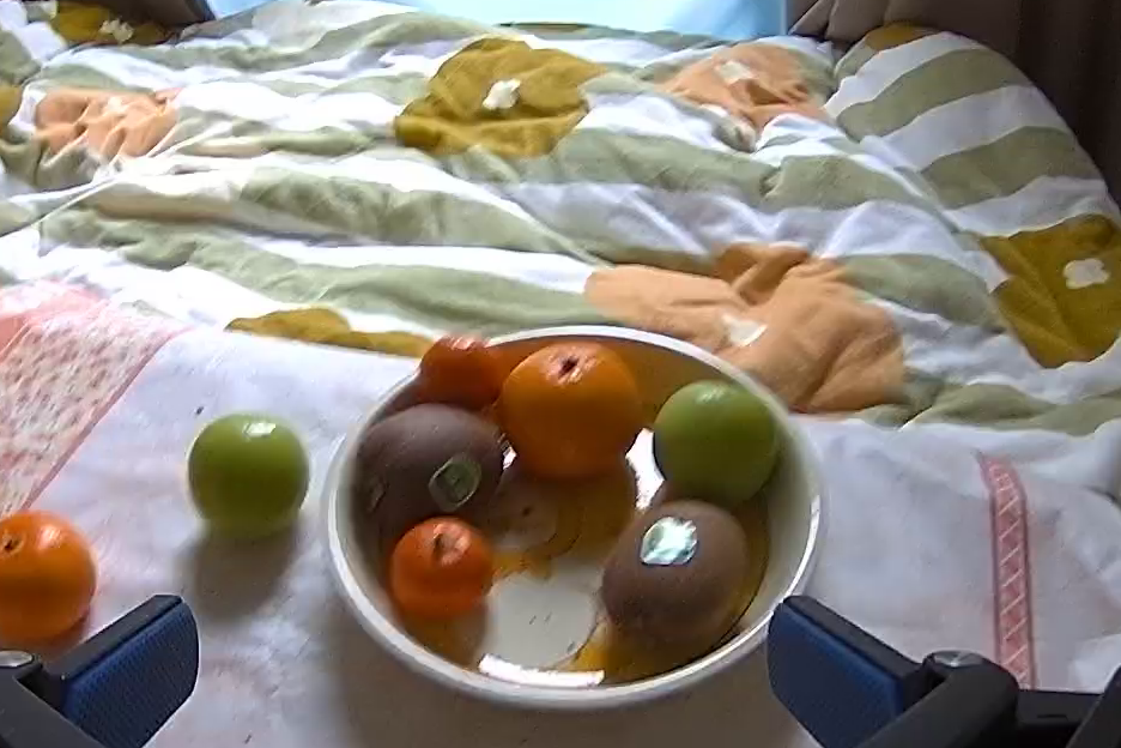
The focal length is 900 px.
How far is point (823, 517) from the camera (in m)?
0.33
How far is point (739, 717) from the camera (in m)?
0.30
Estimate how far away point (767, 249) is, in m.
0.82
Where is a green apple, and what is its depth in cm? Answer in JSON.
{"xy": [246, 459], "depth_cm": 37.1}
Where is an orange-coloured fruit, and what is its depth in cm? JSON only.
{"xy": [32, 567], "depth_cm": 33.6}
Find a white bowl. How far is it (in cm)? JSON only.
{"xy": [658, 362], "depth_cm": 41.8}
